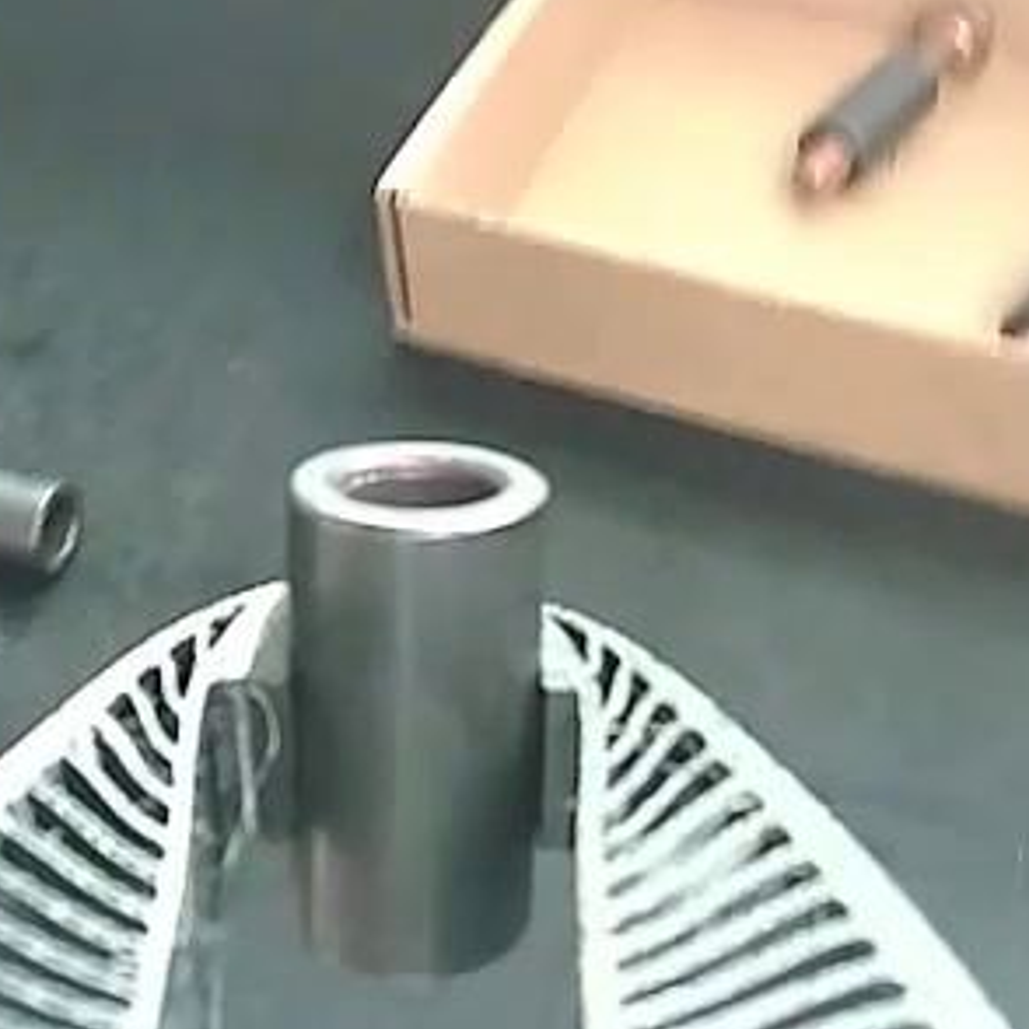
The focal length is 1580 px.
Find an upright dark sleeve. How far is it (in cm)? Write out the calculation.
Pixel: (421, 694)
Endpoints: (426, 975), (432, 443)
Size in the image = √((432 - 426)² + (975 - 443)²) = 532 px
Actual size ≈ 4.2 cm
Distance = focal length · actual size / size in the image = 1580 · 4.2 / 532 = 12.5 cm
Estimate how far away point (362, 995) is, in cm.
24.7
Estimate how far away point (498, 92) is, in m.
0.339
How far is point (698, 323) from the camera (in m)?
0.295
